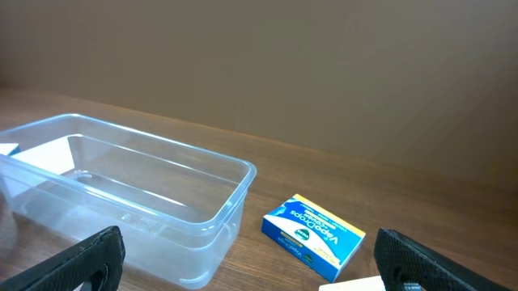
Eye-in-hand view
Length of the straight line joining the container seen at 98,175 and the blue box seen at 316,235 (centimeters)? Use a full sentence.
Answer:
As the crow flies, the container seen at 98,175 to the blue box seen at 316,235 is 35.4cm.
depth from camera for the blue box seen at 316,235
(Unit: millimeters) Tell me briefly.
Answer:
The blue box seen at 316,235 sits 330mm from the camera.
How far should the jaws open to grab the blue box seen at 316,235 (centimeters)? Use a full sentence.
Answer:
The real width of the blue box seen at 316,235 is roughly 11.0cm.
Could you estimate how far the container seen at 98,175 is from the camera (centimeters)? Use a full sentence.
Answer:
Relative to the camera, the container seen at 98,175 sits at a depth of 42.7cm.
